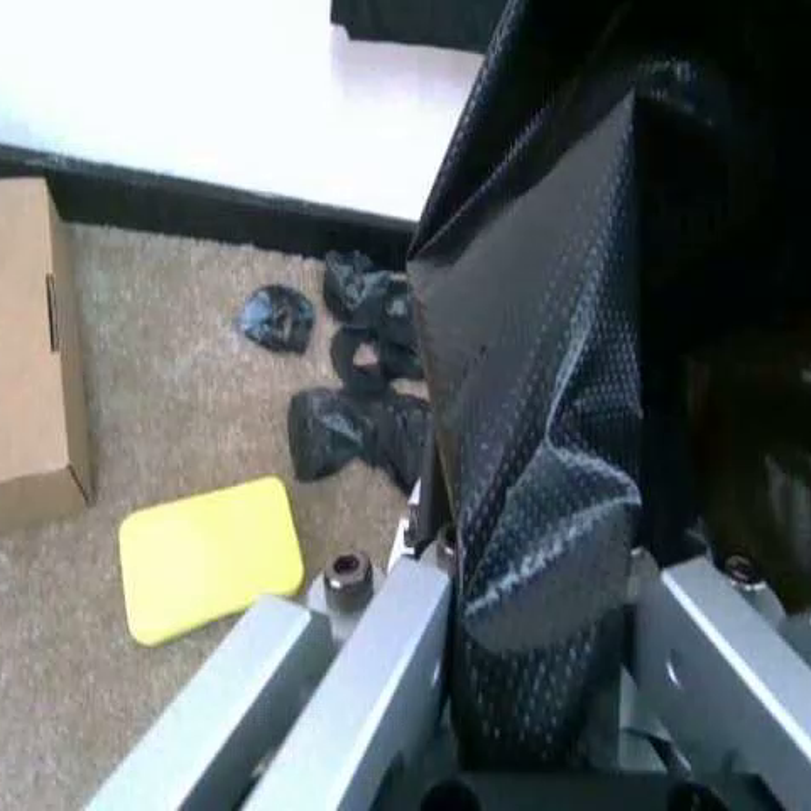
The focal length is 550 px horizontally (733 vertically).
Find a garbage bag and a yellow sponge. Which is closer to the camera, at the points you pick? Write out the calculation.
Garbage bag: pixel (279, 313), depth ≈ 49.4 cm
Yellow sponge: pixel (200, 556), depth ≈ 37.5 cm
Depths: 37.5 < 49.4
Answer: yellow sponge
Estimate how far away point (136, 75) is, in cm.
38.3
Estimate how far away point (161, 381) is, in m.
0.44
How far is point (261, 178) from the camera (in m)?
0.47
